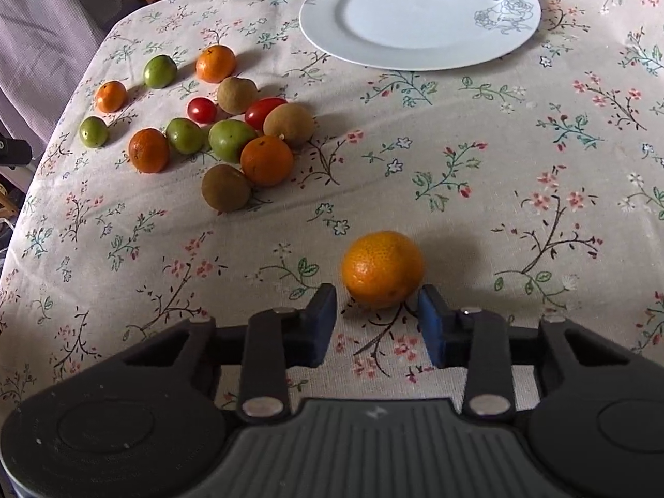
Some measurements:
Scanning the photo from the right edge inward, does the orange at x=381, y=267 show up later than the brown kiwi-looking fruit at x=235, y=94?
No.
A crop window is centered on the brown kiwi-looking fruit at x=235, y=94. To re-center it on the orange at x=381, y=267, which way should it slide, left or right?
Right.
If this scene were split into depth-ordered layers for compositing, would the layer for the brown kiwi-looking fruit at x=235, y=94 sit above the layer for the orange at x=381, y=267?
No.
